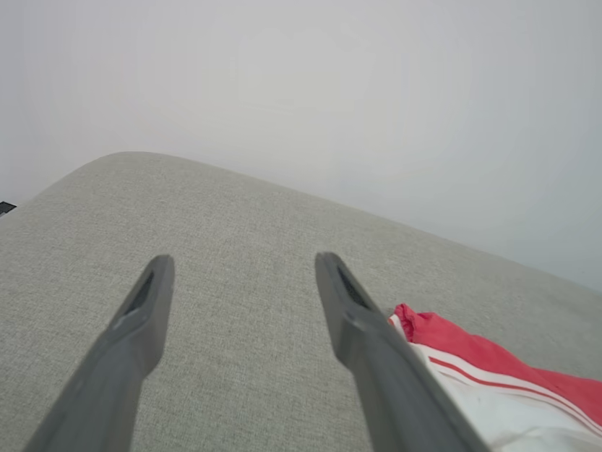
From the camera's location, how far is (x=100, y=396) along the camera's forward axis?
0.061m

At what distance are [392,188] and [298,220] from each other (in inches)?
12.22

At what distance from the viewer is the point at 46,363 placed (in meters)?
0.197

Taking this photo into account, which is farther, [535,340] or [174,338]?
[535,340]

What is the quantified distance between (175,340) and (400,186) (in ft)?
1.731

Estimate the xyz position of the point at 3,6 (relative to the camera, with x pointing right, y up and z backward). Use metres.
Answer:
(-0.525, 0.392, -0.525)

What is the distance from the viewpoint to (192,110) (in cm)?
61.1

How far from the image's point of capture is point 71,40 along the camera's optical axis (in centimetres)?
55.6

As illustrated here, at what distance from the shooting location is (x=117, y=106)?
0.617 meters

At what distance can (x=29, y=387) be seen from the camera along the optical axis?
18.4 centimetres

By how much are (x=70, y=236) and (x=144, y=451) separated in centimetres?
20.2

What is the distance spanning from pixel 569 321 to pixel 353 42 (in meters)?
0.447

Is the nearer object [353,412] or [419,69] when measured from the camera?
[353,412]

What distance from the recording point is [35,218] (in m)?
0.303

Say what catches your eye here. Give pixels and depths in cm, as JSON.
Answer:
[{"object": "garment", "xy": [543, 408], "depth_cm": 25.7}]

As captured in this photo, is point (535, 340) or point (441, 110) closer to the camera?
point (535, 340)

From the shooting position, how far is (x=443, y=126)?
0.610 meters

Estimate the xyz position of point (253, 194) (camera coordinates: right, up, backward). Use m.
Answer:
(-0.060, 0.039, -0.442)
